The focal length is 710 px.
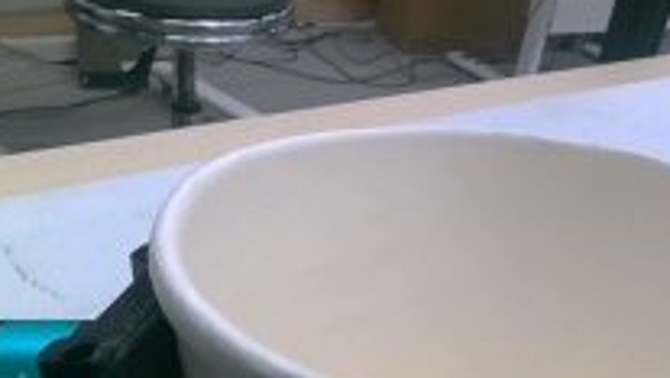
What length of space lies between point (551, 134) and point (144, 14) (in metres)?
0.71

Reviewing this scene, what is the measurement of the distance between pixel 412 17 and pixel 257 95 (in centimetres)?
78.6

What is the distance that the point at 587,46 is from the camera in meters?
2.58

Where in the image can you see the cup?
[506,363]

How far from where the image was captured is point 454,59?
8.503 feet

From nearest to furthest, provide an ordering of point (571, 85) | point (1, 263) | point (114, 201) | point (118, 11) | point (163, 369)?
point (163, 369), point (1, 263), point (114, 201), point (571, 85), point (118, 11)

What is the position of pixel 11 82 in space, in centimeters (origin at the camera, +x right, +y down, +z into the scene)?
(-87.0, -28.2, 206.1)

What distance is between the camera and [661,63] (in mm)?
594

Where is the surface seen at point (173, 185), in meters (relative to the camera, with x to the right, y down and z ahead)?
(-0.066, 0.000, 0.305)

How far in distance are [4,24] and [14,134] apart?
0.67 meters

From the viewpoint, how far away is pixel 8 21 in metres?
2.30

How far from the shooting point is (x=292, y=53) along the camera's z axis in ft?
8.21

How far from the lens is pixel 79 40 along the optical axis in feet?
6.85

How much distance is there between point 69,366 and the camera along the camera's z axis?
7.2cm

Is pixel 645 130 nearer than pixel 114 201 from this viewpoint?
No

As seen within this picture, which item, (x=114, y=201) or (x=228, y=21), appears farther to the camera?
(x=228, y=21)

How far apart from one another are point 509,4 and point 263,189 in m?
2.75

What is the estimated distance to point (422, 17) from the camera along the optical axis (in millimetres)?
2626
